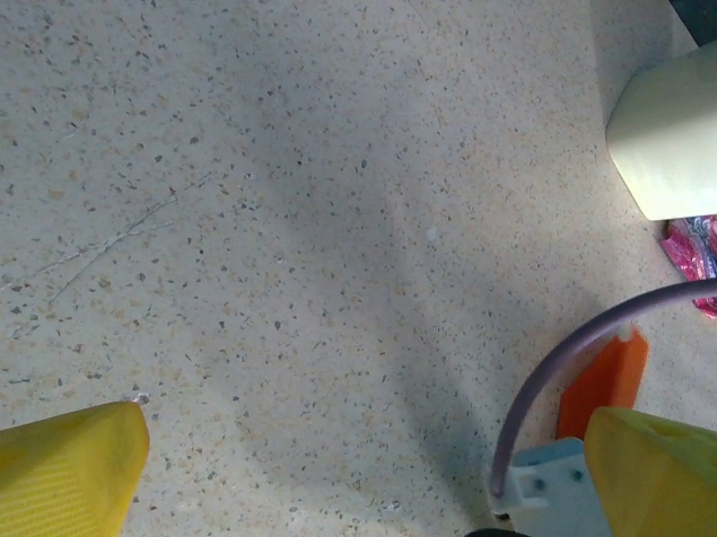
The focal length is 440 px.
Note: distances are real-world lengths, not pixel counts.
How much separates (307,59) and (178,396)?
0.610ft

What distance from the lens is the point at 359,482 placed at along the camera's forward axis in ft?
0.789

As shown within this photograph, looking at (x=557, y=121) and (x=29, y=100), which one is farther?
(x=557, y=121)

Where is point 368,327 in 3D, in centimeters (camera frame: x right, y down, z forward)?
(0.6, 3.4, 25.1)

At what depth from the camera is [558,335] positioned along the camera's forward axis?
1.134 feet

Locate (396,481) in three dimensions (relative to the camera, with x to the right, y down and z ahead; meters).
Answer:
(0.022, 0.123, 0.254)

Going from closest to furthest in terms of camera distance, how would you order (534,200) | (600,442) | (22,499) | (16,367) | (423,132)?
1. (22,499)
2. (600,442)
3. (16,367)
4. (423,132)
5. (534,200)

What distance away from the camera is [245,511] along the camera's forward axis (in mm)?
206

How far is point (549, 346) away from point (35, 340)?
323mm

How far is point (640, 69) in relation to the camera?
453 mm

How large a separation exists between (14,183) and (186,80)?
0.279 feet

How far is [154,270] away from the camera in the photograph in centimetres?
19.2

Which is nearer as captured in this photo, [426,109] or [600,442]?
[600,442]

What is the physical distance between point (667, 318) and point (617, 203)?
0.465 feet

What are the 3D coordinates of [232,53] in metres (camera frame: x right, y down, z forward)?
(-0.063, -0.107, 0.218)

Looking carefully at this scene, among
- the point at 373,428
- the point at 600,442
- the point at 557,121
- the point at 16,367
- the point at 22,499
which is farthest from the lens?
the point at 557,121

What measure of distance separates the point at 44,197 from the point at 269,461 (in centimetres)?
15.3

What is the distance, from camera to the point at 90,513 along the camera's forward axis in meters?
0.077

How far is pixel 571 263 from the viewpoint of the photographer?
1.190 ft

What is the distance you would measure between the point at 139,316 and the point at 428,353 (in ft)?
0.542

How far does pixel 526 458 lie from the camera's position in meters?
0.242

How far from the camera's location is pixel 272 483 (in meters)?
0.214

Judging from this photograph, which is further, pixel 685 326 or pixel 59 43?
pixel 685 326
